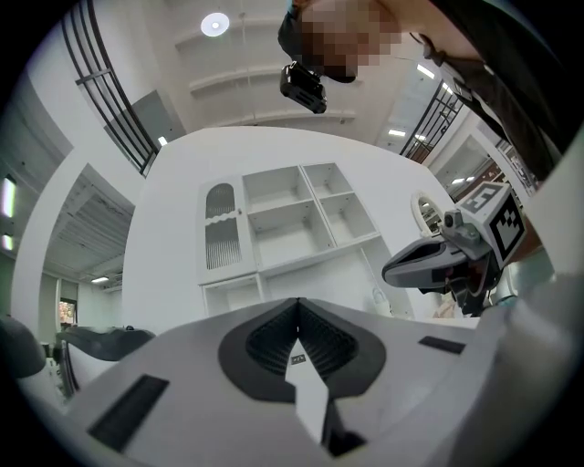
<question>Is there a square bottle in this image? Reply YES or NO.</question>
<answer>NO</answer>
<question>Looking at this photo, is the point at (377, 137) or the cabinet door farther from where the picture was taken? Reply in plain English.</question>
<answer>Of the point at (377, 137) and the cabinet door, the one sitting further away is the point at (377, 137).</answer>
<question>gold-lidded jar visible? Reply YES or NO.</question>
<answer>NO</answer>
